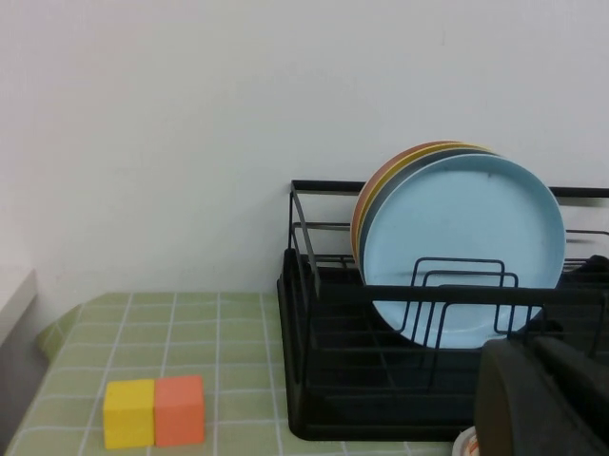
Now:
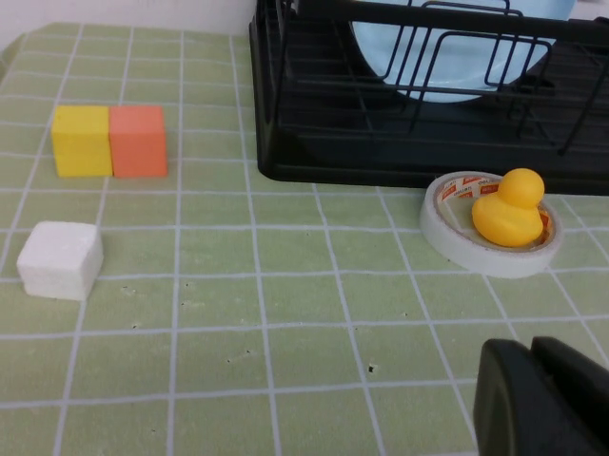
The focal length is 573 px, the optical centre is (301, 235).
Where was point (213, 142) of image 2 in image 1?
[247, 402]
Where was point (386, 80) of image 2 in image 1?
[403, 333]
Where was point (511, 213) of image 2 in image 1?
out of view
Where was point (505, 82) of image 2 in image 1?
[513, 329]
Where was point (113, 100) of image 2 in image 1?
[157, 365]
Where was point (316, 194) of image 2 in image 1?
[346, 453]
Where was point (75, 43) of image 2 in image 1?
[125, 311]
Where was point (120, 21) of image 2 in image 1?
[165, 288]
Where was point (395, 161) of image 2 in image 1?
[419, 417]
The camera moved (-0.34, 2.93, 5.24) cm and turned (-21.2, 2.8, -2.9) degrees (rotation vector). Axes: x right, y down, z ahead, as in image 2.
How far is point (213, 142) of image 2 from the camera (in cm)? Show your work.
In image 1: (247, 402)
Lens distortion: small
Without the rotation = (247, 402) rotated by (21.2, -2.8, 2.9) degrees = (218, 182)
Disparity in y = 182 - 142 = 40 px
Pixels from centre = 182 - 235 = -53 px
Depth = (focal length * move down - pixels from centre * move ahead) / disparity = (573 * 2.93 - (-53) * 5.24) / 40 = (1678.89 - (-277.72)) / 40 = 1956.61 / 40 = 48.9 cm
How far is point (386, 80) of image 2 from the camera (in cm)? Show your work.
In image 1: (403, 333)
Lens distortion: small
Without the rotation = (403, 333) rotated by (21.2, -2.8, 2.9) degrees = (375, 123)
Disparity in y = 123 - 80 = 43 px
Pixels from centre = 123 - 235 = -112 px
Depth = (focal length * move down - pixels from centre * move ahead) / disparity = (573 * 2.93 - (-112) * 5.24) / 43 = (1678.89 - (-586.88)) / 43 = 2265.77 / 43 = 52.7 cm
